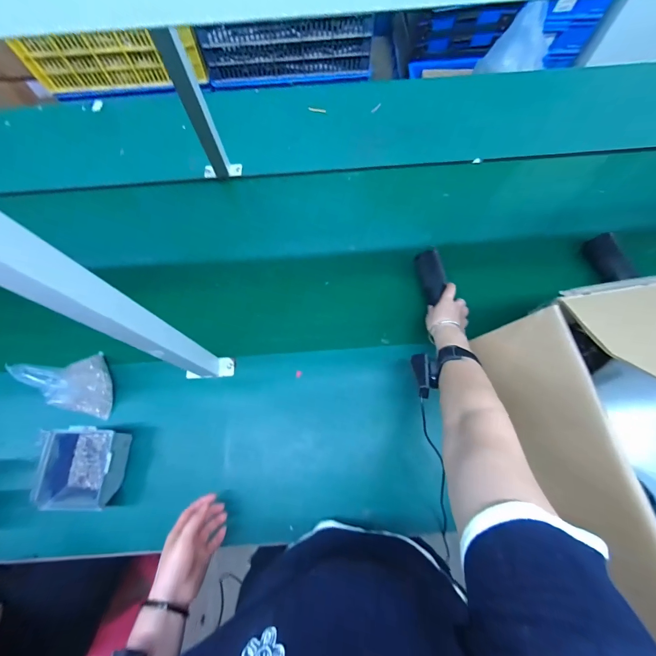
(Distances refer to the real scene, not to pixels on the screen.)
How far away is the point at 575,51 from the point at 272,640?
2267mm

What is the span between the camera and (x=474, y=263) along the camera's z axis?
2.818 ft

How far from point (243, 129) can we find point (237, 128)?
1.7 centimetres

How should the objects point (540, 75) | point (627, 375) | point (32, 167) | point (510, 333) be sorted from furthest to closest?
point (540, 75)
point (32, 167)
point (627, 375)
point (510, 333)

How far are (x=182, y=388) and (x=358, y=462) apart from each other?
1.276ft

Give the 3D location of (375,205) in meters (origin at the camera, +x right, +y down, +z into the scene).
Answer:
(0.145, -0.378, 0.944)

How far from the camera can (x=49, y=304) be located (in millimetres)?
311

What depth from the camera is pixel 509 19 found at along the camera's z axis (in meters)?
1.40

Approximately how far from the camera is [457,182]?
2.810 feet

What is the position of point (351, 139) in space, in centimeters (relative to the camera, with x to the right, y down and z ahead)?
(6.9, -55.3, 90.0)

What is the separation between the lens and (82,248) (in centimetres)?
88.7

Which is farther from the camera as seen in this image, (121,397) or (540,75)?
(540,75)

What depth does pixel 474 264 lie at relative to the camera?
0.86 metres

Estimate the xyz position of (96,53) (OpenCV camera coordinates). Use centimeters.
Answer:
(-88.6, -105.1, 117.5)

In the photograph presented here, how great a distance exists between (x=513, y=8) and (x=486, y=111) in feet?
3.04

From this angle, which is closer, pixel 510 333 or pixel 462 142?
pixel 510 333

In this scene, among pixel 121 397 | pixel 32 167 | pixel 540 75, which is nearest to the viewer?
pixel 121 397

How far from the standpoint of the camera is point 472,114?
0.95m

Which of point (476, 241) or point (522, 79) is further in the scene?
point (522, 79)

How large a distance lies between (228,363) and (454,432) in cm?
45.6

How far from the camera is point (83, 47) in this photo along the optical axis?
1.15 meters

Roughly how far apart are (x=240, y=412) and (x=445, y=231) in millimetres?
743

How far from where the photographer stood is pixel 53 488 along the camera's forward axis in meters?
0.56
